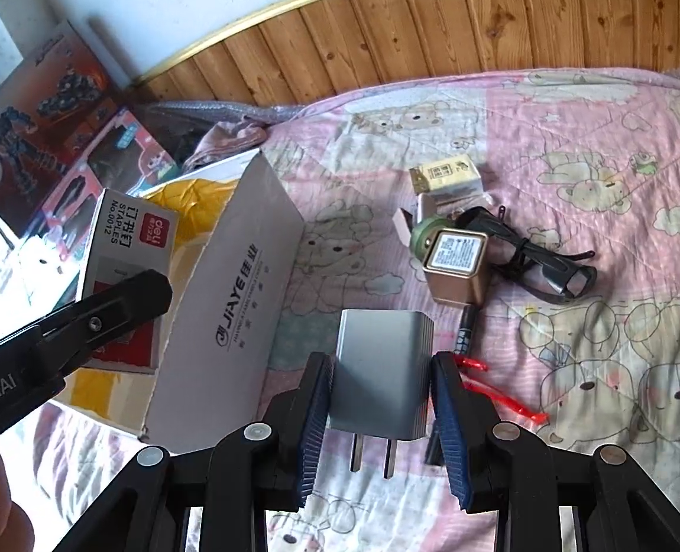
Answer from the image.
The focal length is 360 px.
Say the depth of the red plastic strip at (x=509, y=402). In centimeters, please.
Maybe 23.4 centimeters.
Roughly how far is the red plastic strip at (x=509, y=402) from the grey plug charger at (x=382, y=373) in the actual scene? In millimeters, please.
Approximately 175 millimeters.
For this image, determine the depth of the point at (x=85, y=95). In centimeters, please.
63.9 centimeters, roughly.
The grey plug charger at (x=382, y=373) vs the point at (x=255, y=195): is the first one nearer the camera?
Yes.
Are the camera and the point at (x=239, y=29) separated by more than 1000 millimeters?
No.
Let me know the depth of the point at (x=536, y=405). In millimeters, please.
Roughly 231 millimeters from the viewpoint.
